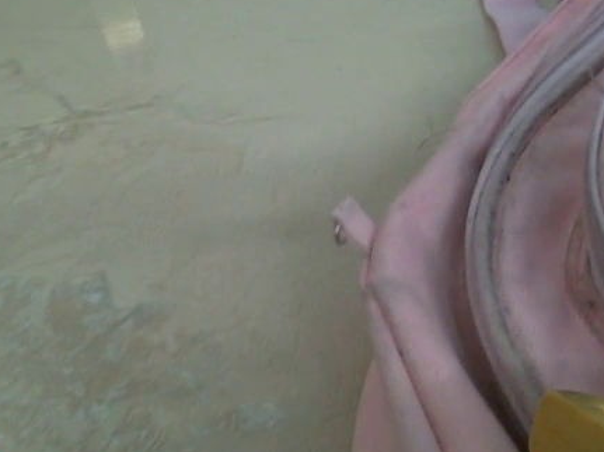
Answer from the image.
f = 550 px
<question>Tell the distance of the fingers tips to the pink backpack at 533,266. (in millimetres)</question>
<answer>70mm</answer>
